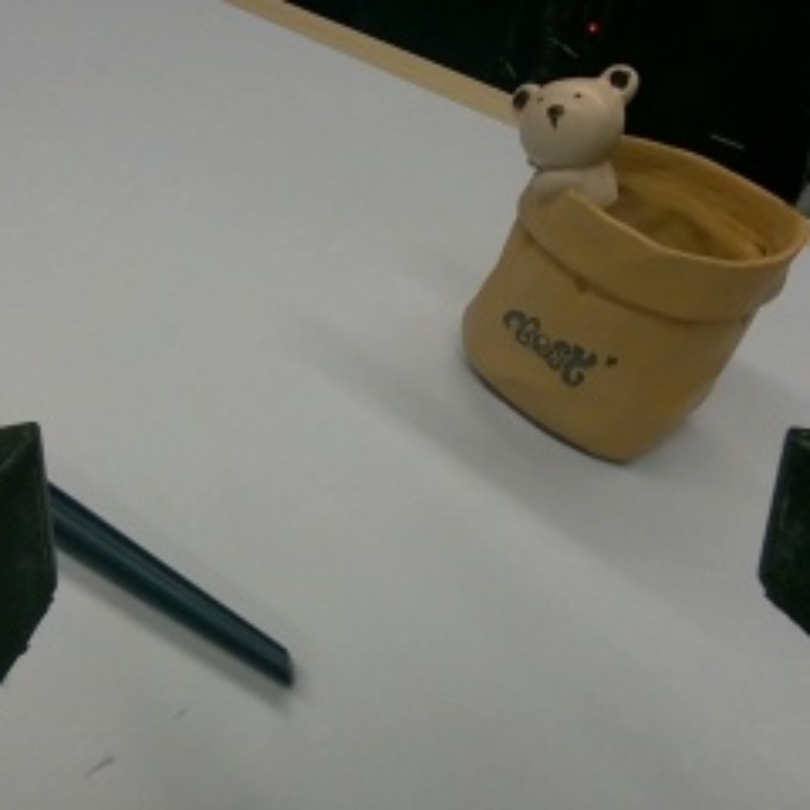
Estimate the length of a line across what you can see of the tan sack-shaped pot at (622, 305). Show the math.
Physical size ≈ 9.7 cm
Opposite edges: (503, 397), (677, 148)
Size in pixels = √((677 − 503)² + (397 − 148)²) = 304 px
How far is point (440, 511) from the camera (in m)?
0.215
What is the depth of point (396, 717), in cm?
16.9
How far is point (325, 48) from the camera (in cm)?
50.7
